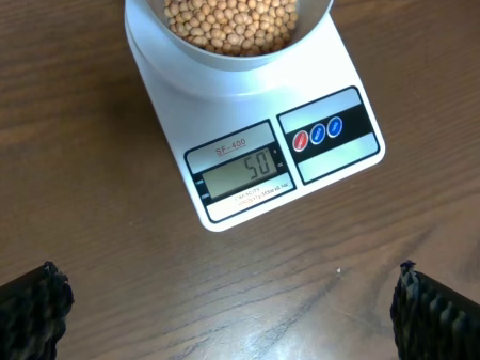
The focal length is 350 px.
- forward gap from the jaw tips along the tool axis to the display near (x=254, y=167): 6.1 in
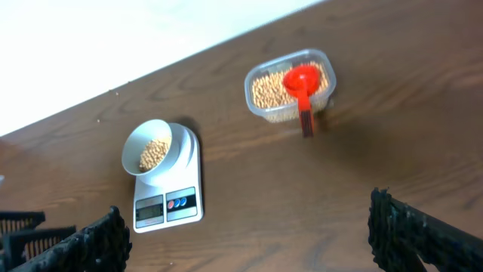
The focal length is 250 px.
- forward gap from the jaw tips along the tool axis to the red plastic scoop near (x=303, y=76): 14.8 in
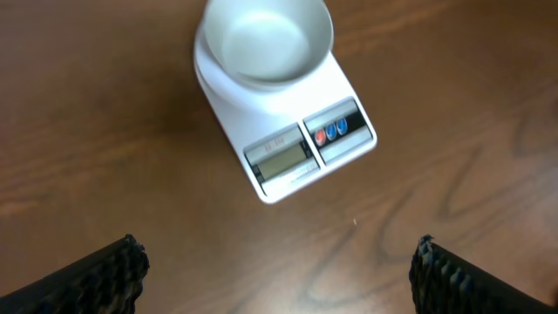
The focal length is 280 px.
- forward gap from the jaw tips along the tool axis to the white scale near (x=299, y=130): 8.6 in
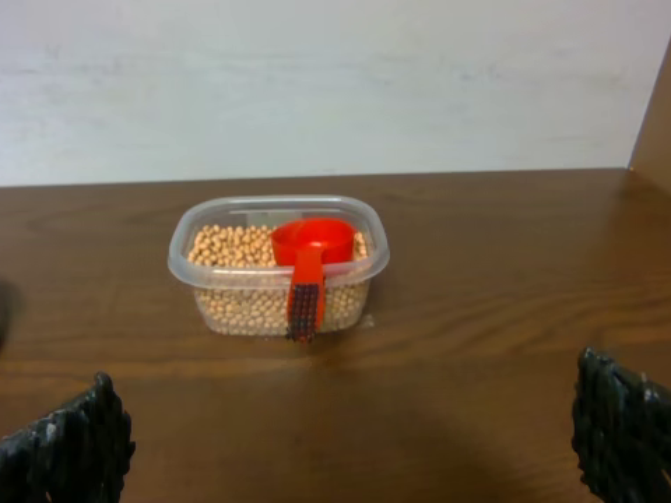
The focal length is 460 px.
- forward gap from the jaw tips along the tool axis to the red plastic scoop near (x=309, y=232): 10.6 in
